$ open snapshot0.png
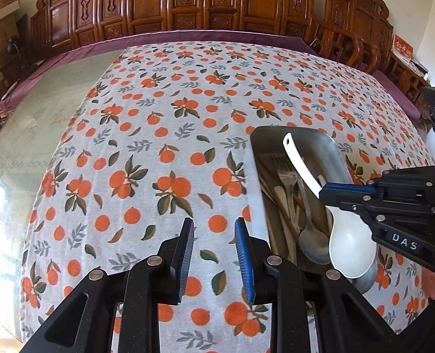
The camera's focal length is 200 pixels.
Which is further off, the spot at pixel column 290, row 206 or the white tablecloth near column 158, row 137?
the white tablecloth near column 158, row 137

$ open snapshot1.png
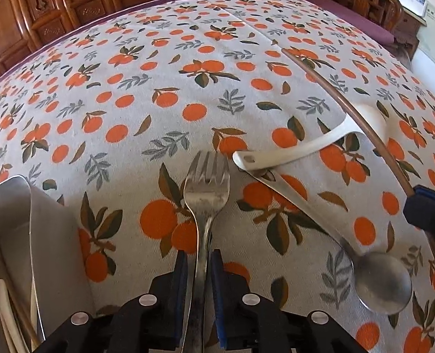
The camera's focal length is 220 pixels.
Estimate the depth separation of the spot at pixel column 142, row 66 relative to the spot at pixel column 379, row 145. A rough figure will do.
6 inches

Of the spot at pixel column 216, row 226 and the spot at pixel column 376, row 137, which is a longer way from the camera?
the spot at pixel column 216, row 226

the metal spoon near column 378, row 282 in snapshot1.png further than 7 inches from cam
no

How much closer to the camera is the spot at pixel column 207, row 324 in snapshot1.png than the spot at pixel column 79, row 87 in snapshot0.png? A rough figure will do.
10 inches

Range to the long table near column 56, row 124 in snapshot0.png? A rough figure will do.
12 inches

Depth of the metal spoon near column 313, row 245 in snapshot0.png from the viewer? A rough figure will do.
8 inches

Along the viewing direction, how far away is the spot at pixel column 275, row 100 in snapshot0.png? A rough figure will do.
14 inches

